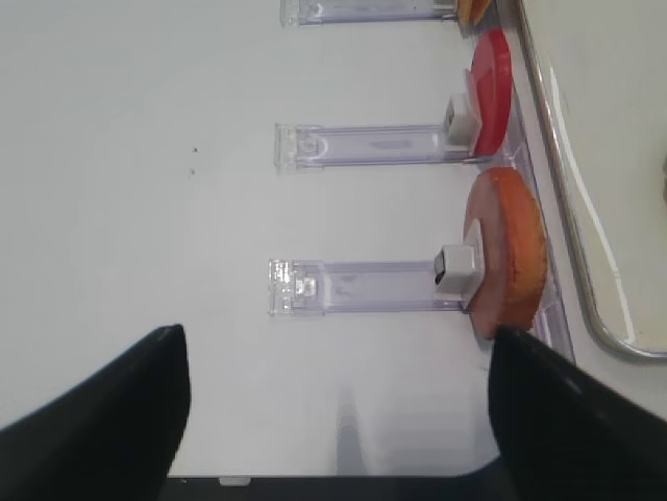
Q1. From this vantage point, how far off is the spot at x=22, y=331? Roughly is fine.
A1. 13 inches.

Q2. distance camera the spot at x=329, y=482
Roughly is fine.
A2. 11 inches.

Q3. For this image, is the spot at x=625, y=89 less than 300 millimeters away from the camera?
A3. No.

